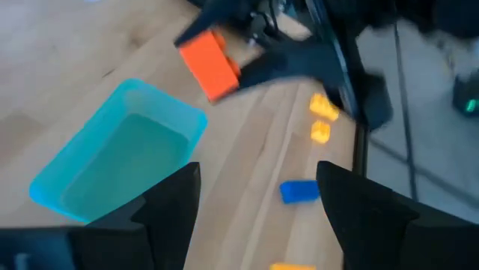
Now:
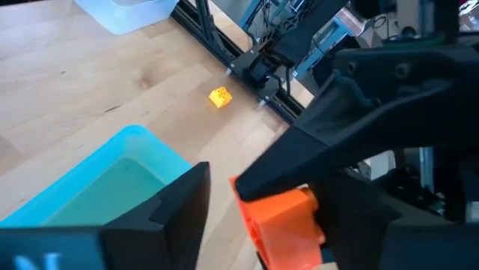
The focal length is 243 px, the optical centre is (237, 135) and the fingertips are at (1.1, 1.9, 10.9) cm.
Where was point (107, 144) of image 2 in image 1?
[108, 101]
